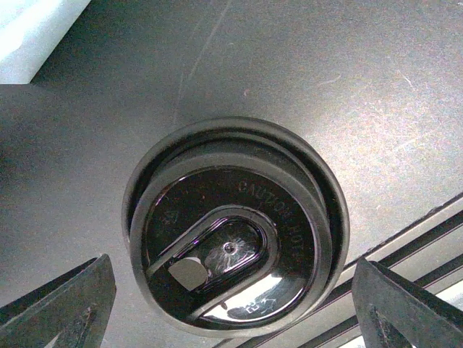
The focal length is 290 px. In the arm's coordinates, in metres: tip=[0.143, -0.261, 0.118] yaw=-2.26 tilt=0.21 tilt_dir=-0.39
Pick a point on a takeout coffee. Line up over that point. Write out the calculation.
Takeout coffee: at (235, 254)
Spot straight below the gripper: (235, 264)
Error right in the image ≈ 0.000 m
Error up in the image ≈ 0.004 m
Image right, in the arm's axes = (cos(yaw), sin(yaw)) = (cos(-2.26), sin(-2.26)) = (-0.636, -0.772)
Image up, in the arm's axes = (-sin(yaw), cos(yaw)) = (0.772, -0.636)
Move = error right · image right + error up · image up = 0.000 · (-0.636, -0.772) + 0.004 · (0.772, -0.636) = (0.003, -0.003) m
Goal = tip + move = (0.143, -0.261) + (0.003, -0.003) = (0.146, -0.264) m
Distance to move = √(0.003² + (-0.003)²) = 0.004 m
Already lined up (within 0.02 m)? 0.004 < 0.02, so yes
